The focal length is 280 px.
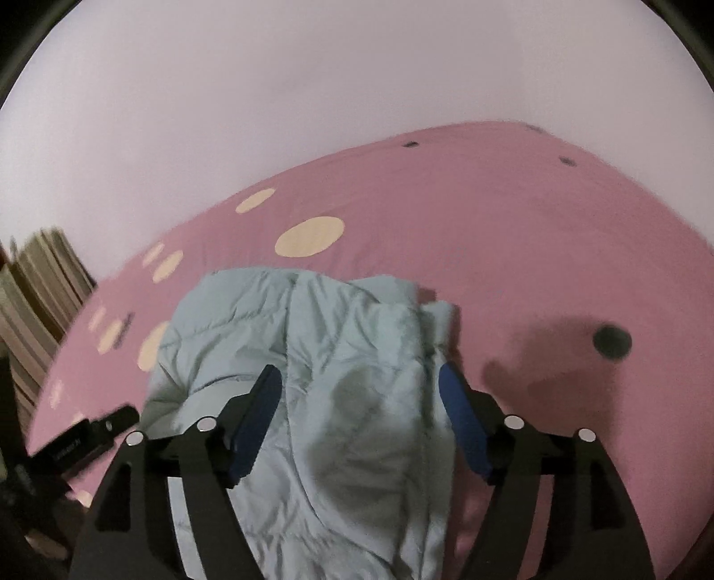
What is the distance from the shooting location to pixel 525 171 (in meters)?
0.362

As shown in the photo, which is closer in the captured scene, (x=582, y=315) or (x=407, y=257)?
(x=582, y=315)

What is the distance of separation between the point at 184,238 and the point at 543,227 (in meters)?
0.781

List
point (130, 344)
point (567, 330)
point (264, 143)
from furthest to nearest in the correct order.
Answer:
1. point (264, 143)
2. point (130, 344)
3. point (567, 330)

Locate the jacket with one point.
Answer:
(339, 348)

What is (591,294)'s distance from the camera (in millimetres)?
183

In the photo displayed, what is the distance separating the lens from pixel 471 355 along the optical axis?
0.619 ft

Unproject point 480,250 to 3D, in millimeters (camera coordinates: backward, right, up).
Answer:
(-262, 124, 52)

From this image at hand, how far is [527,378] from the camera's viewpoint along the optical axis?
162mm

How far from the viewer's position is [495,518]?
3.9 cm

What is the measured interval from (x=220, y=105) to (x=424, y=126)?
0.575 meters

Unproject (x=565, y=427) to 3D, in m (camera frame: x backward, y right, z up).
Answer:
(-0.127, 0.133, -0.082)

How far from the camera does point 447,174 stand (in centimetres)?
40.7

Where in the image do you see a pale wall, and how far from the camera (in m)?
[313, 89], 0.551 m

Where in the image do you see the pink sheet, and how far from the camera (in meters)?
(491, 214), 0.300 meters

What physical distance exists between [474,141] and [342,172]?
1.026 feet

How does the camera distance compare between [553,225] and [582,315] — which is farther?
[553,225]

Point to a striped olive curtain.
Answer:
[40, 286]

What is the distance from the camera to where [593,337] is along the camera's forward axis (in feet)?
0.518

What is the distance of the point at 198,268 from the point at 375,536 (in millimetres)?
502

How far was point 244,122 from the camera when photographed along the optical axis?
587mm
